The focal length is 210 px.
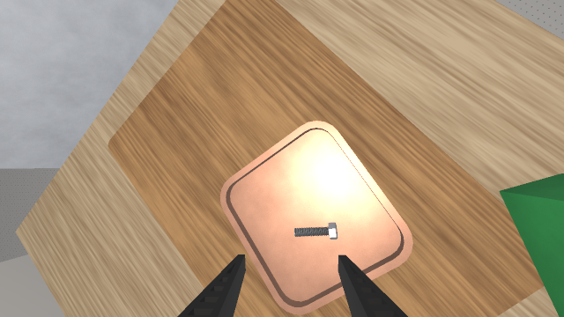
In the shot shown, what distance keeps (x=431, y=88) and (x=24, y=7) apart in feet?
1.89

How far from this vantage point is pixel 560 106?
195 millimetres

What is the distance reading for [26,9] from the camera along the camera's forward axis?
1.072ft

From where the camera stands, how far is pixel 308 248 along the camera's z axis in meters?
0.24

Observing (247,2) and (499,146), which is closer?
(499,146)

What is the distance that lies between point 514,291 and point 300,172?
22.8 cm

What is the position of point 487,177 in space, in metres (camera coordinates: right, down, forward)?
(0.199, 0.018, 0.207)

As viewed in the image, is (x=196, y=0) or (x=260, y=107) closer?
(x=260, y=107)

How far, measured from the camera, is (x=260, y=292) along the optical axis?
0.26m

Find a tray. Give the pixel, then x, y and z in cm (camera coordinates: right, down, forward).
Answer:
(312, 198), at (3.5, 4.6, 24.5)

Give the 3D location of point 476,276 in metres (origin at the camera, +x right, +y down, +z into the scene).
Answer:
(0.187, 0.113, 0.206)

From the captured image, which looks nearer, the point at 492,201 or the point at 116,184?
the point at 492,201

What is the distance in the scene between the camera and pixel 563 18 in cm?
76.3

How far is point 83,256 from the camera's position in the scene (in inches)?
13.25

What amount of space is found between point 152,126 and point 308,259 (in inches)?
10.99

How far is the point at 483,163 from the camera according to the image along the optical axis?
20.9cm

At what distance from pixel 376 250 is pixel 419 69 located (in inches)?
7.75

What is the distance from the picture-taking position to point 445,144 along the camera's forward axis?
0.22m

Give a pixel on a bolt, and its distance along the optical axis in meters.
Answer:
(318,231), 0.232 meters
